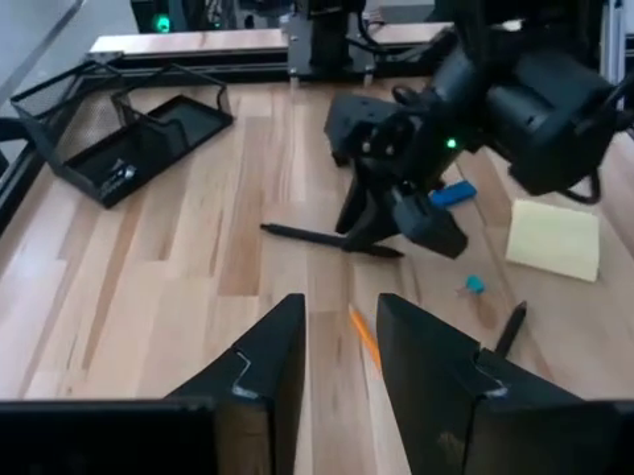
> What's the z-distance of the spot at pixel (226,160) from the camera (cm)? Roughly is fine. Format: JSON
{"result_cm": 51}
> What's the z-distance of the spot at pixel (465,309) from the camera (cm)? Roughly is fine. Format: JSON
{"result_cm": 37}
> What's the z-distance of the spot at pixel (105,364) from the camera (cm)? Roughly is fine. Format: JSON
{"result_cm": 34}
> What's the z-distance of the spot at pixel (517,316) from the camera (cm)? Roughly is fine. Format: JSON
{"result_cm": 36}
